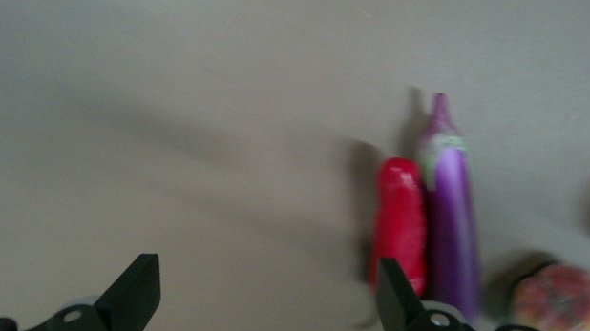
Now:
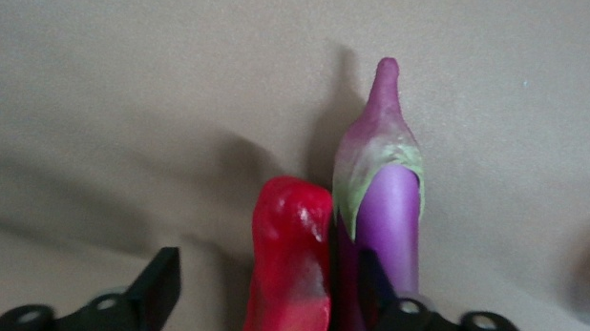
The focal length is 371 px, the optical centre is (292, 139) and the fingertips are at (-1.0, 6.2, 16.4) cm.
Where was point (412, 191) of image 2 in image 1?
[460, 161]
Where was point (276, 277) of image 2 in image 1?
[392, 207]
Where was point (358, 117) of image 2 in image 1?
[426, 124]
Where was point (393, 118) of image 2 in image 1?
[446, 123]
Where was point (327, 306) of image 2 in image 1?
[425, 226]
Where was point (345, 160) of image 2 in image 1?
[421, 147]
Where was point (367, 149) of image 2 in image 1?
[433, 140]
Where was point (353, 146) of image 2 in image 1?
[425, 140]
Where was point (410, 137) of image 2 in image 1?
[457, 132]
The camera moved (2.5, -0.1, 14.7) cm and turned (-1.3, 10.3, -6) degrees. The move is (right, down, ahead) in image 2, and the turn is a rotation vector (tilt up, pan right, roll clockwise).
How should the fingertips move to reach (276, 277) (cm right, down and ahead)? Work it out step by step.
Same point in image 1: (392, 207)
Lens distortion: small
With the camera's turn undone = (392, 207) rotated by (1.3, -10.3, 6) degrees = (316, 203)
Shift in y = 203 - 277 = -74 px
Pixels from centre = 203 - 139 = 64 px
Depth = (focal length · move down - pixels from centre · move ahead) / shift = (371 · (-0.1) - 64 · 14.7) / (-74) = (-37.1 - 940.8) / (-74) = -977.9 / (-74) = 13.2 cm
Right of the camera = (x - centre x) · depth / focal length = (276 - 292) · 13.2 / 371 = -0.6 cm
Down from the camera = (y - centre y) · depth / focal length = (277 - 139) · 13.2 / 371 = 4.9 cm
Offset = (right, down, depth) - fingertips = (-0.6, 4.9, 13.2) - (-1.0, 6.2, 16.4) = (0.4, -1.3, -3.2) cm
Between the fingers? maybe
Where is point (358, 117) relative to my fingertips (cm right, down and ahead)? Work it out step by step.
Same point in image 1: (426, 124)
Lens distortion: small, but the point shifts too little to triangulate reliably
Depth ≈ 15.9 cm
Right of the camera = (x - centre x) · depth / focal length = (358 - 292) · 15.9 / 371 = 2.8 cm
Down from the camera = (y - centre y) · depth / focal length = (117 - 139) · 15.9 / 371 = -0.9 cm
Offset = (right, down, depth) - fingertips = (2.8, -0.9, 15.9) - (-1.0, 6.2, 16.4) = (3.8, -7.1, -0.5) cm
Between the fingers? no
